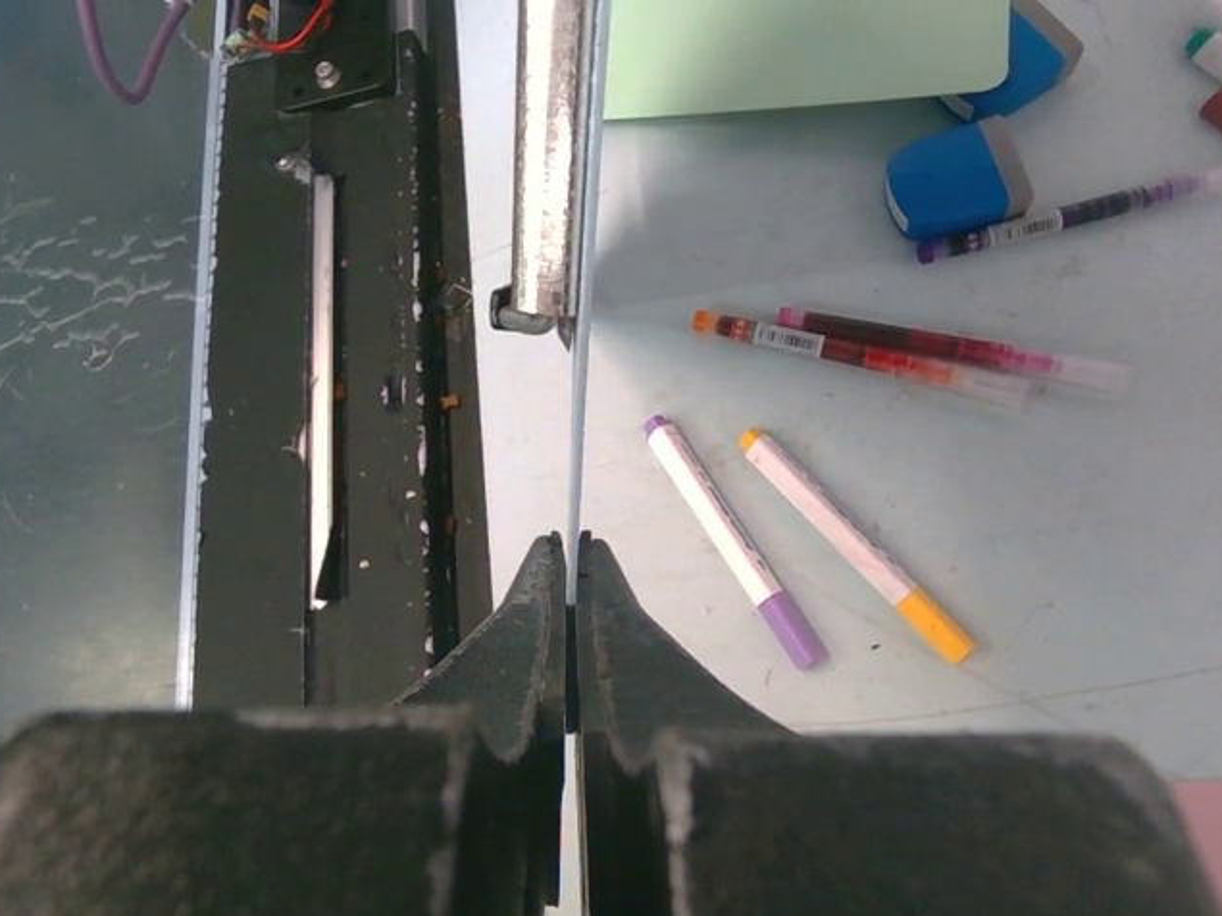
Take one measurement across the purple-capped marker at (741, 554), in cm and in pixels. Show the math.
Physical size ≈ 12.3 cm
Endpoints: (649, 418), (816, 665)
Size in the image = √((816 − 649)² + (665 − 418)²) = 298 px
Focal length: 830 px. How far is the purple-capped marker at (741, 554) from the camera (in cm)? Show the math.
Distance from the camera = focal length × physical size ÷ size in the image = 830 × 12.3 ÷ 298 = 34.3 cm
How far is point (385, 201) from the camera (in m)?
0.440
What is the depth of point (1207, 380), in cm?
32.8
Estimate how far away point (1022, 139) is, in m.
0.371
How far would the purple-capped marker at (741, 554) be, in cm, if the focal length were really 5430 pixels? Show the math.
Distance from the camera = focal length × physical size ÷ size in the image = 5430 × 12.3 ÷ 298 = 224.1 cm
